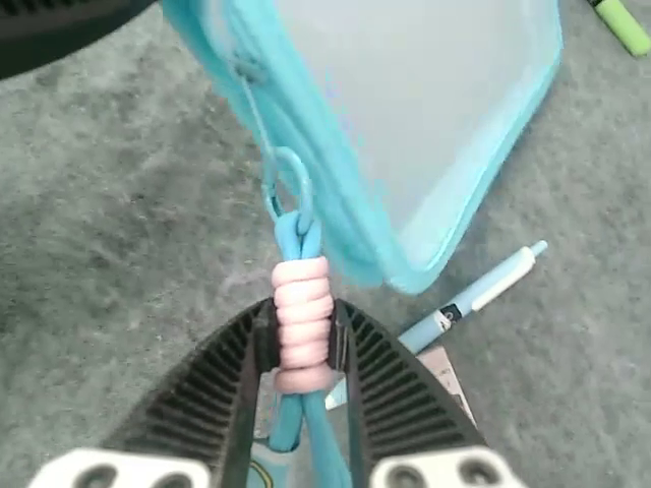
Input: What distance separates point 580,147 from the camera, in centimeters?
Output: From the viewpoint of this photo, point 580,147 is 27.0 cm away.
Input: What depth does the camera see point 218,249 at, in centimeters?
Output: Point 218,249 lies at roughly 21.8 cm from the camera.
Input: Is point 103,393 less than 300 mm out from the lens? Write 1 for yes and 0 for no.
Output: 1
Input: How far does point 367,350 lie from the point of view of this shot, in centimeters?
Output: Point 367,350 lies at roughly 11.0 cm from the camera.
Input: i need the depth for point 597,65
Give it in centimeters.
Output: In camera coordinates, point 597,65 has a depth of 28.1 cm.
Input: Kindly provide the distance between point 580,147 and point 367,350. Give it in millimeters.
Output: The real-world distance between point 580,147 and point 367,350 is approximately 225 mm.
